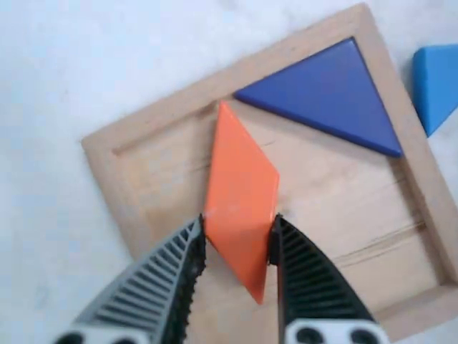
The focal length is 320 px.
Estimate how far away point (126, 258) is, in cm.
13.6
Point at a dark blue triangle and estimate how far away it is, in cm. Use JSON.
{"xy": [333, 94], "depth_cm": 12.1}
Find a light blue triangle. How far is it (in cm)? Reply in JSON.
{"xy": [433, 82], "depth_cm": 12.0}
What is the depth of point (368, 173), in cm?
12.8
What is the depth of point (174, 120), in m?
0.124
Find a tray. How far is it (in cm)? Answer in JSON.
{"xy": [123, 194], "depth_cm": 13.0}
